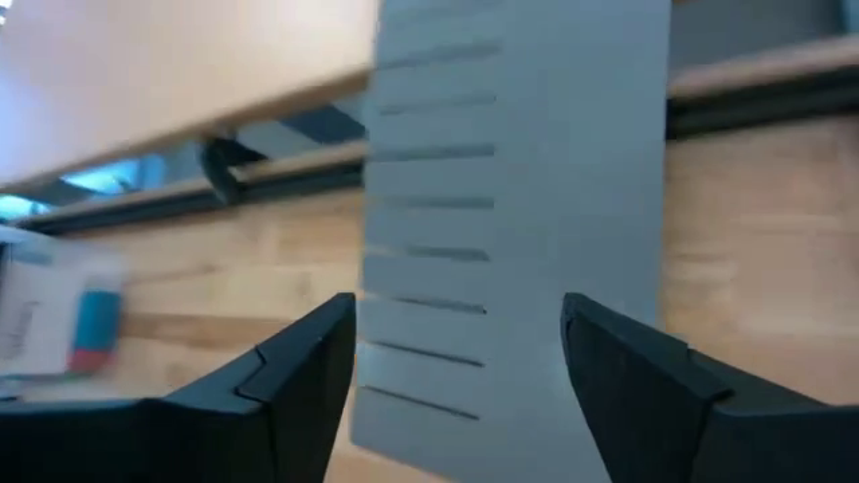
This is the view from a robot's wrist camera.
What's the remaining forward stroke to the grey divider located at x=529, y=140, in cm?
around 16.2 cm
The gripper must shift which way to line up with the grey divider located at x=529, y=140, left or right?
right
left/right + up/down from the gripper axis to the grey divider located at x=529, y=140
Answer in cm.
right by 5.0 cm, then up by 2.0 cm
